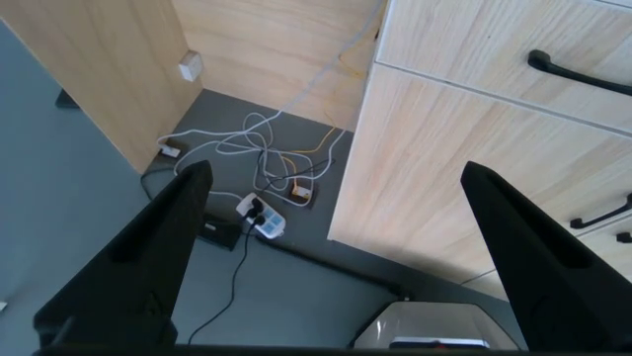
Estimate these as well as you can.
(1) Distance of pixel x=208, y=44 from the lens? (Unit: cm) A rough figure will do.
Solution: About 106 cm.
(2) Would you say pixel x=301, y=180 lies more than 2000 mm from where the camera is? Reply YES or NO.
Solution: NO.
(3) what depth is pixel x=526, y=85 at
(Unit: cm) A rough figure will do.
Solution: Pixel x=526, y=85 sits about 38 cm away.
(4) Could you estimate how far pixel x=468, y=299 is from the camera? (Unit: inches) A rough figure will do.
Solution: 39 in from the camera.
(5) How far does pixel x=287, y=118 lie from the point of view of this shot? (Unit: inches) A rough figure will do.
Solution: 48 in or so.
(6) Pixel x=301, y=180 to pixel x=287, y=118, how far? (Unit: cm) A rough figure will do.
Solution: The distance is about 26 cm.
